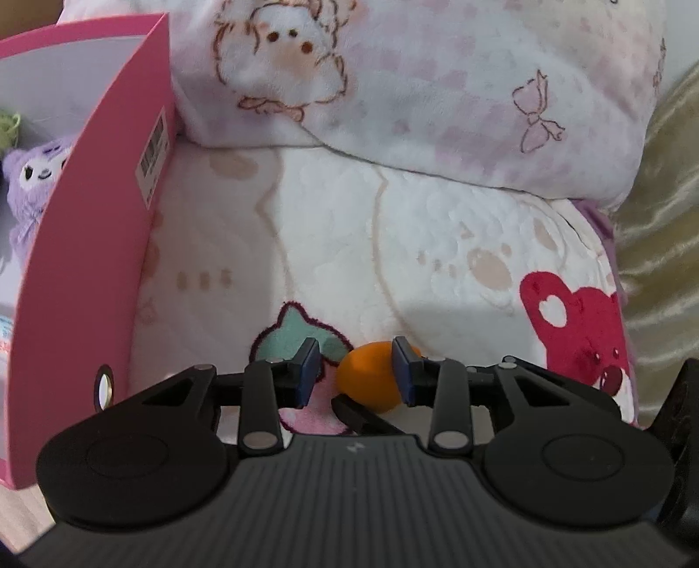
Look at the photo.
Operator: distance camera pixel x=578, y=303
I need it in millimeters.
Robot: 271
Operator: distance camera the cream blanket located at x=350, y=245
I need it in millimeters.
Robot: 215
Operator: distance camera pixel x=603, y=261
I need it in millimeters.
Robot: 308
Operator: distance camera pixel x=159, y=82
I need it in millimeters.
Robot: 129
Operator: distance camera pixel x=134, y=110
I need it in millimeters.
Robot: 110
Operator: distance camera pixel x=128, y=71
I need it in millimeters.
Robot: 91
